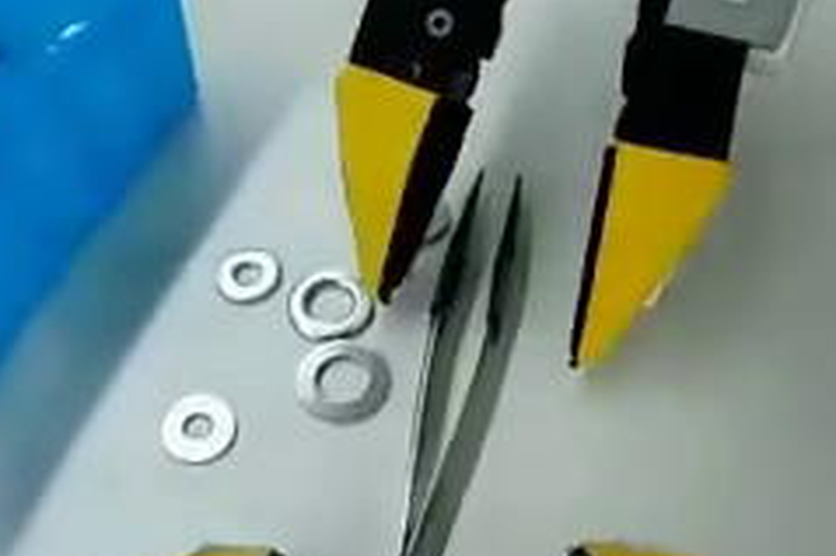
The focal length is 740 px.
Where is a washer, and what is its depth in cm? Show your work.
Pixel: (341, 354)
Edge pixels: (299, 382), (390, 382)
Size in the image = 390 - 299 = 91 px
True size ≈ 1.9 cm
Depth = focal length × true size / size in the image = 740 × 1.9 / 91 = 15.5 cm
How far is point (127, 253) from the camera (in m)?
0.176
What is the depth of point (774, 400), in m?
0.148
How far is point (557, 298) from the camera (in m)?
0.168
